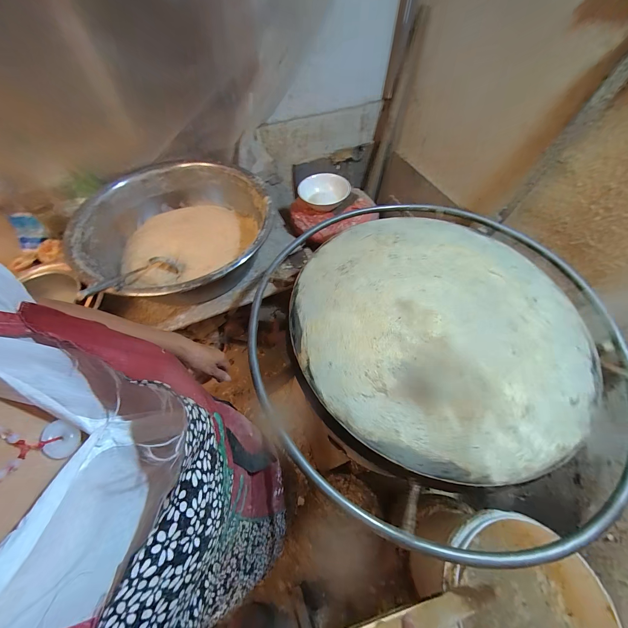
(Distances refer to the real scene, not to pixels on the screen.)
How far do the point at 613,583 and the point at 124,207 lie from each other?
1.692 m

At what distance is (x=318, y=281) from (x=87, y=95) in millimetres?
976

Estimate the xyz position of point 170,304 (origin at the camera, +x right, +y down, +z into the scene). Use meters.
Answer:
(-0.451, -0.029, 0.843)

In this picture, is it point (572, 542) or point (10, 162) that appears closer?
point (572, 542)

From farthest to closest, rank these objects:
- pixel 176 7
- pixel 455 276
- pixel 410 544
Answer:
1. pixel 176 7
2. pixel 455 276
3. pixel 410 544

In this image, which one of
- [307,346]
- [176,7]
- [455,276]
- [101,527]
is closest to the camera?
[101,527]

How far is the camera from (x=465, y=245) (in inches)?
28.16

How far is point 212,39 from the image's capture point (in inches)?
32.55

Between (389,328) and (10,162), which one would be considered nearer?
(389,328)

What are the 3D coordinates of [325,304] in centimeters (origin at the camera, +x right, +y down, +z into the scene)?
(2.5, -2.2, 60.2)

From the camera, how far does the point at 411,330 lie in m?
0.572

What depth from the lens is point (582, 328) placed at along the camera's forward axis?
1.909ft

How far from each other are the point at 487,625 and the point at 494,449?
0.378m

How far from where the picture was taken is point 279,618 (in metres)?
0.914

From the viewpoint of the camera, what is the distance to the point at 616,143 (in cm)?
61.5

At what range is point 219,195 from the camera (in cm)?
104.7

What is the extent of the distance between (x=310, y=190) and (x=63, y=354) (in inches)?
37.87

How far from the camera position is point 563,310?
601 mm

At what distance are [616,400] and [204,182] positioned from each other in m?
1.482

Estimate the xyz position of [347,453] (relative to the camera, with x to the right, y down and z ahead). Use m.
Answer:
(0.088, 0.370, 0.712)

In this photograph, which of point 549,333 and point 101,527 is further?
point 549,333

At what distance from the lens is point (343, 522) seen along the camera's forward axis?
0.907 metres

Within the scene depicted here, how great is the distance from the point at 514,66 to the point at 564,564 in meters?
1.439
